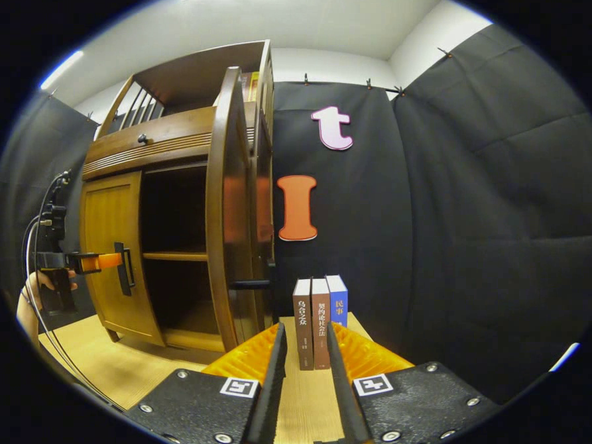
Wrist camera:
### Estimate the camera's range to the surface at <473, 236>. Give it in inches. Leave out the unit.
24.1

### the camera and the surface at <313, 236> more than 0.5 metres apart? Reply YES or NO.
YES

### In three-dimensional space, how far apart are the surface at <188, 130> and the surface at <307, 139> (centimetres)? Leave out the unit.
70.3

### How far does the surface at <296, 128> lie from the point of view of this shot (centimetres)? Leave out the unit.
101.0

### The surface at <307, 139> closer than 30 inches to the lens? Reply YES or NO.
NO

